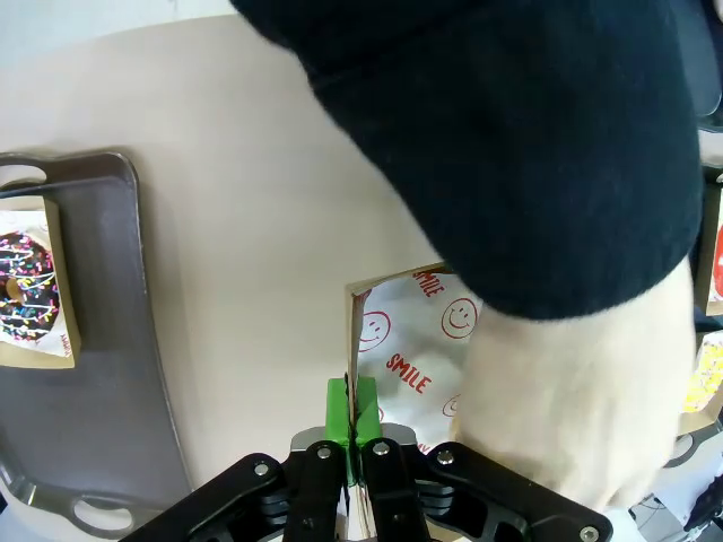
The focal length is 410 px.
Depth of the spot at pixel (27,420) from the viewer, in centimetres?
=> Maybe 32.0 centimetres.
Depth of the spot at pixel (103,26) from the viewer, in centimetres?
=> Maybe 24.6 centimetres.
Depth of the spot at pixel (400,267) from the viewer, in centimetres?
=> Maybe 32.6 centimetres.
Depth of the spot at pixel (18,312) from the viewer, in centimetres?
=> Maybe 25.2 centimetres.
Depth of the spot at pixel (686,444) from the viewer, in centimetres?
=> Maybe 43.3 centimetres.
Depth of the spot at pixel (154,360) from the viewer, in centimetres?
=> Maybe 31.9 centimetres.
